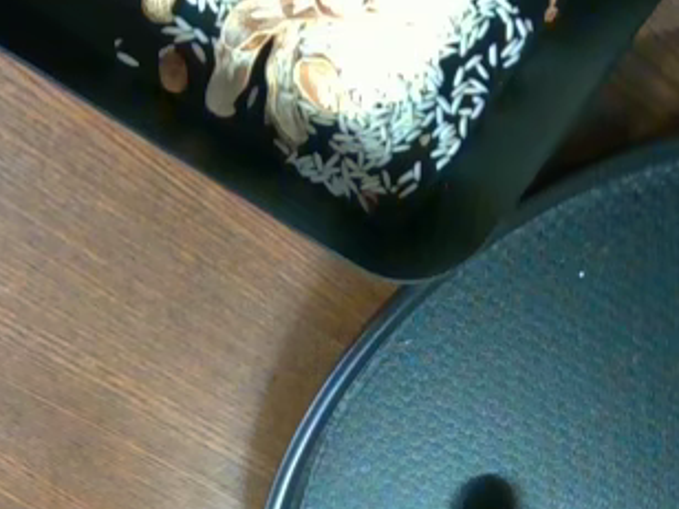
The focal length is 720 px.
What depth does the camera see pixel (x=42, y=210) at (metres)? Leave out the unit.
0.224
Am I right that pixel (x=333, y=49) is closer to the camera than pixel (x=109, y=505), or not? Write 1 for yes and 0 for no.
1
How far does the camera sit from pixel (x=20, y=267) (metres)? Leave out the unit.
0.228
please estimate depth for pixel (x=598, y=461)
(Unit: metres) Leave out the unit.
0.269
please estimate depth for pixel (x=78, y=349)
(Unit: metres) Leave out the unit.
0.238
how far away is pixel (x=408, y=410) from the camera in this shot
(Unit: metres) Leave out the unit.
0.254
